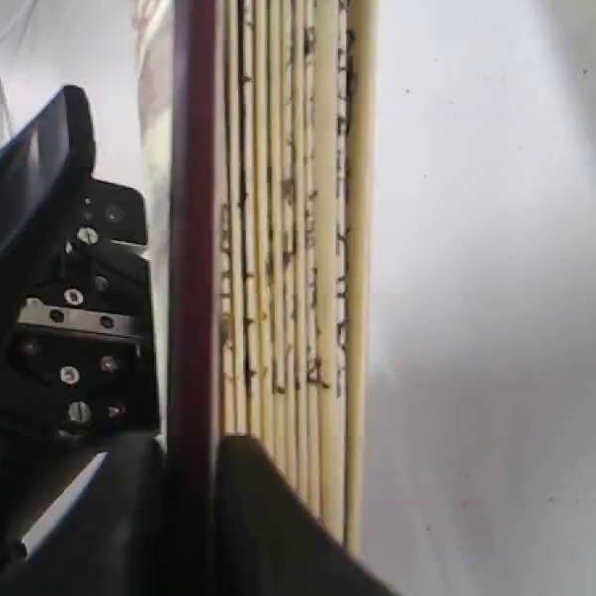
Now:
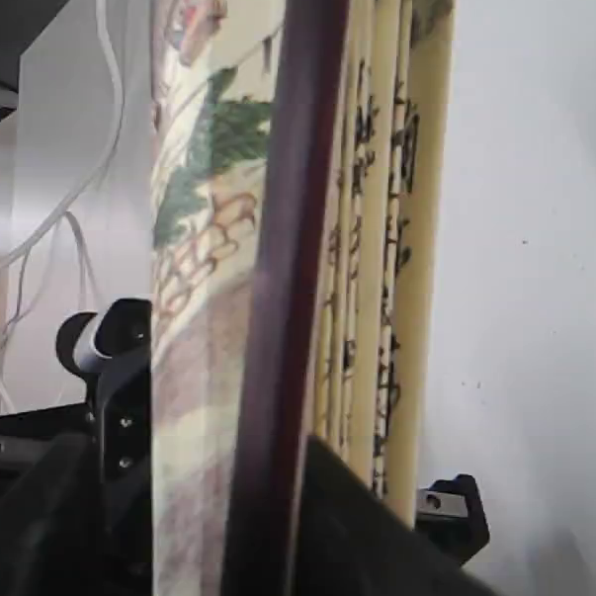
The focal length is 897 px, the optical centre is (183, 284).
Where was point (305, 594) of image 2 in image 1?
on the gripper
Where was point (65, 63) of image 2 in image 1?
out of view
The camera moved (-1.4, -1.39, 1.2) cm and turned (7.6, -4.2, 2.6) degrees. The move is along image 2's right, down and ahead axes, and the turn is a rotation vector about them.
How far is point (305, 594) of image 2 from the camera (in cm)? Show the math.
In image 1: it moves with the camera, so can't triangulate
Depth ≈ 9.2 cm
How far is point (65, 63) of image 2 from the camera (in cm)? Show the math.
In image 1: out of view, so can't triangulate
Depth ≈ 85.5 cm
